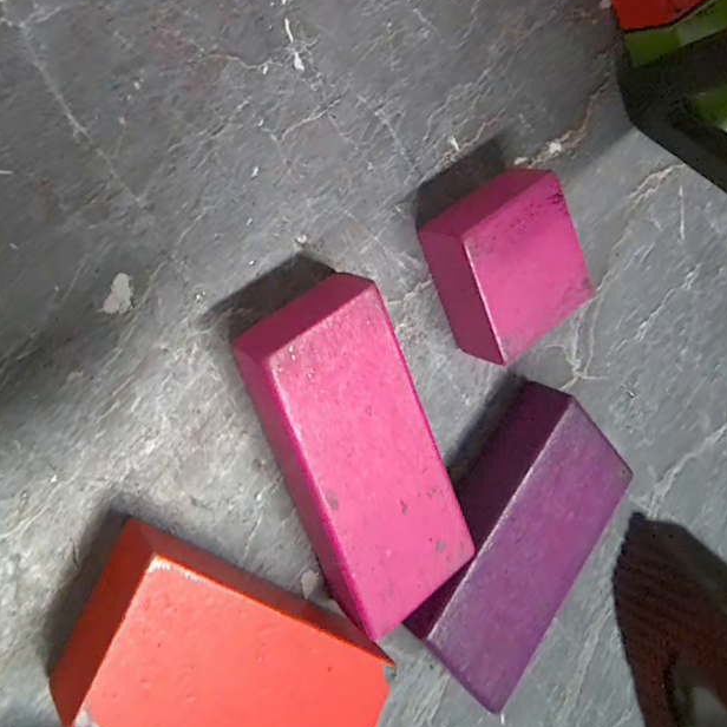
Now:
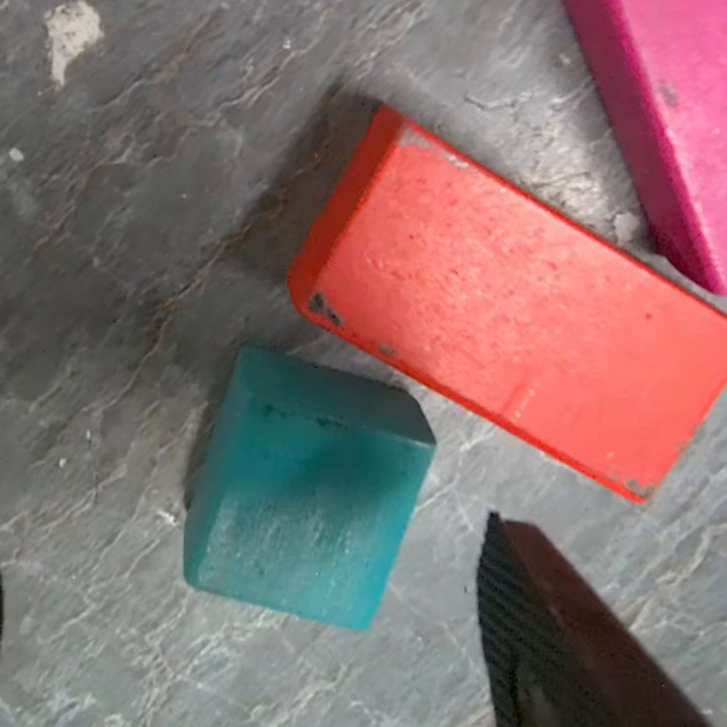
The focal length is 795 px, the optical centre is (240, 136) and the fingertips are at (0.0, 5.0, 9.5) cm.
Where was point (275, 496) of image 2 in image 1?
out of view
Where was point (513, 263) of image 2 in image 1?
[233, 651]
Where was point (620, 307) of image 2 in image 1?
[308, 667]
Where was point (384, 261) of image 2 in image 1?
[136, 671]
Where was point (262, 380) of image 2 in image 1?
out of view
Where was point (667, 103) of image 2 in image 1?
[331, 505]
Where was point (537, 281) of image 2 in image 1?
[250, 662]
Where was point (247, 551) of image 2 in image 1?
out of view
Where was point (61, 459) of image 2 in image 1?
out of view
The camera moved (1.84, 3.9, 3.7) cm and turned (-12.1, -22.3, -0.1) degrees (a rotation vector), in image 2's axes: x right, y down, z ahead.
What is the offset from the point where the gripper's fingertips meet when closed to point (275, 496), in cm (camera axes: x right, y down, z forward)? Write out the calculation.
In image 1: out of view, so can't triangulate
Depth by eye ~ 11.4 cm
Right of the camera ~ 0.5 cm
Down from the camera ~ 4.8 cm
From the fingertips = (right, down, depth) - fingertips = (0.5, 4.8, 11.4) - (0.0, 5.0, 9.5) = (0.5, -0.2, 1.9) cm
Is that point where the fingertips would close? no
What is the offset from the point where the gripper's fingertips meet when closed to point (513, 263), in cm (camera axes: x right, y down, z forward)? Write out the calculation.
In image 1: (233, 651)
Lens distortion: small, but non-square pixels can throw off triangulation
Depth by eye ~ 11.1 cm
Right of the camera = (x - centre x) * depth / focal length = (513 - 240) * 11.1 / 795 = 3.8 cm
Down from the camera = (y - centre y) * depth / focal length = (263 - 136) * 11.1 / 795 = 1.8 cm
From the fingertips = (right, down, depth) - fingertips = (3.8, 1.8, 11.1) - (0.0, 5.0, 9.5) = (3.8, -3.2, 1.6) cm
Is that point where the fingertips would close? no
